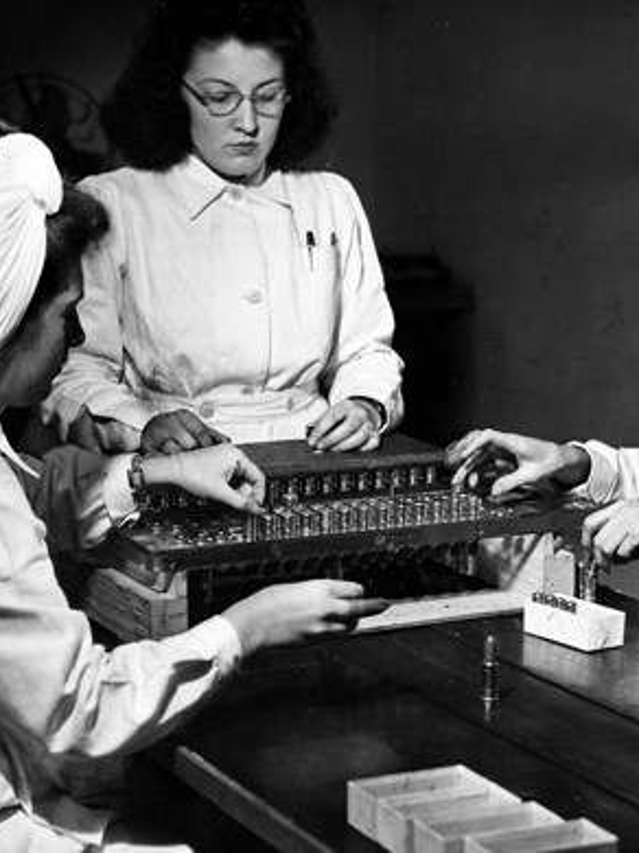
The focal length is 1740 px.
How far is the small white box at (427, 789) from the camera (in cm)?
220.7
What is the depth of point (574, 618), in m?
2.902
